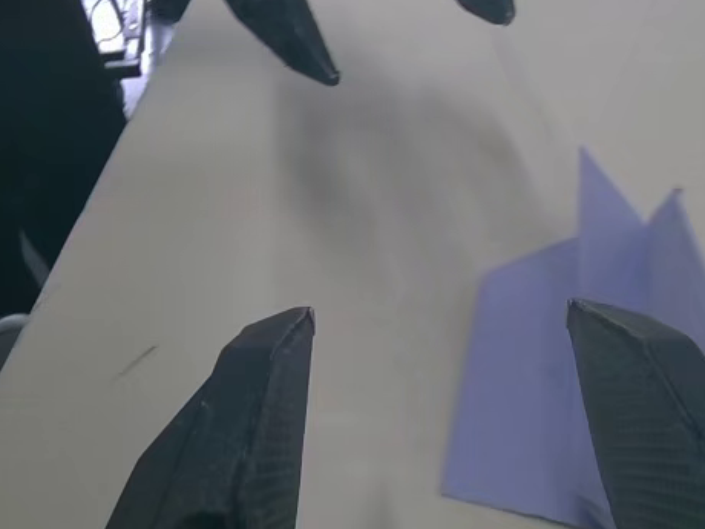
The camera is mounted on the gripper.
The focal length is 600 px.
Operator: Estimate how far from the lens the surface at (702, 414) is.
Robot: ~6.3 cm.
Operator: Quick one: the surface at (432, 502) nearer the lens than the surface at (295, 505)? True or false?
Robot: False.
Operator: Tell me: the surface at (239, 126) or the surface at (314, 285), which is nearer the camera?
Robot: The surface at (314, 285).
